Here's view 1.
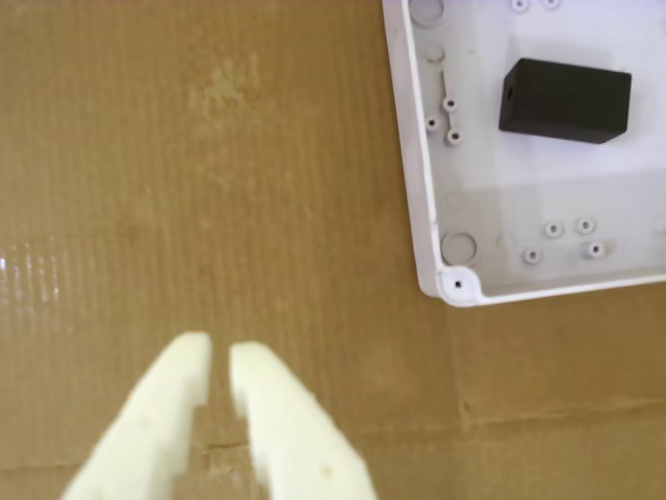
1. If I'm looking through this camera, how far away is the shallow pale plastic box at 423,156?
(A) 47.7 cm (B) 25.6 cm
(B)
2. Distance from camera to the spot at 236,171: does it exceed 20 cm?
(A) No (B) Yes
(B)
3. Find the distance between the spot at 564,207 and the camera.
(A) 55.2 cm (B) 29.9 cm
(B)
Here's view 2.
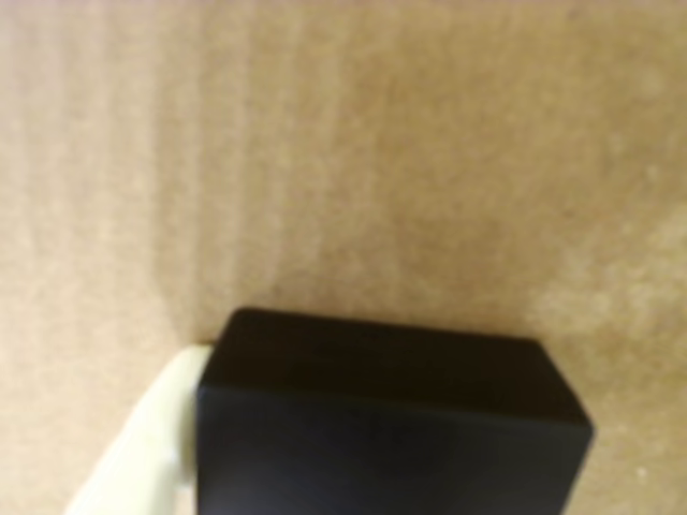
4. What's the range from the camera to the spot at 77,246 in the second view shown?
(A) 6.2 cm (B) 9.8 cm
(B)
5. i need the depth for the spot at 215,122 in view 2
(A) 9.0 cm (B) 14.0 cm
(A)
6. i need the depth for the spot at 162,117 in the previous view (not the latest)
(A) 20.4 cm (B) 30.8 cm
(B)
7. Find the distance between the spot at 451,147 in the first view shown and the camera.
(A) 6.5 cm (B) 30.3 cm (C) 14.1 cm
(B)
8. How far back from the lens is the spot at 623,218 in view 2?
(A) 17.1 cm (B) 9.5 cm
(B)
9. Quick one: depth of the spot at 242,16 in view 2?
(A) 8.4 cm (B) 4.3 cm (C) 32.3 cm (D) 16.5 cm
(A)
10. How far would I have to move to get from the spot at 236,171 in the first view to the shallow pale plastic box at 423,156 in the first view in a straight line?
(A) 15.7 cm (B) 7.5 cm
(B)
